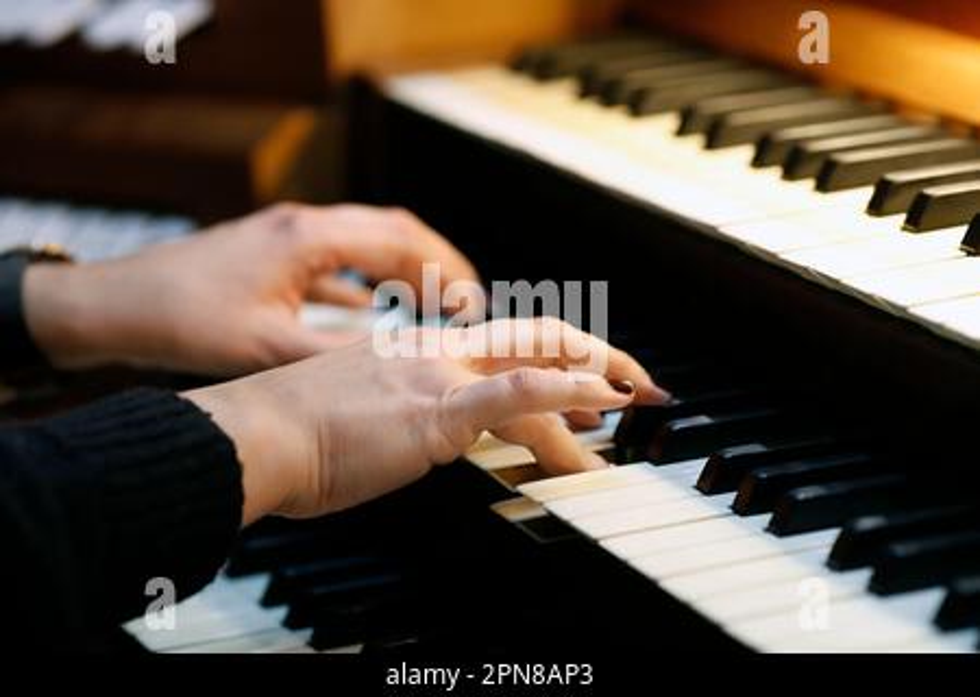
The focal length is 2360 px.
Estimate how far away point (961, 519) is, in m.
0.808
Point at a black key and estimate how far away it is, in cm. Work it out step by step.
Location: (704, 90)
Edges: (632, 105), (787, 77)
Apparent size = √((787 − 632)² + (105 − 77)²) = 158 px
Real size ≈ 7.0 cm
Depth = focal length × real size ÷ apparent size = 2360 × 7.0 ÷ 158 = 104.6 cm
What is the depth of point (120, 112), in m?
1.131
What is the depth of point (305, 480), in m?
0.853
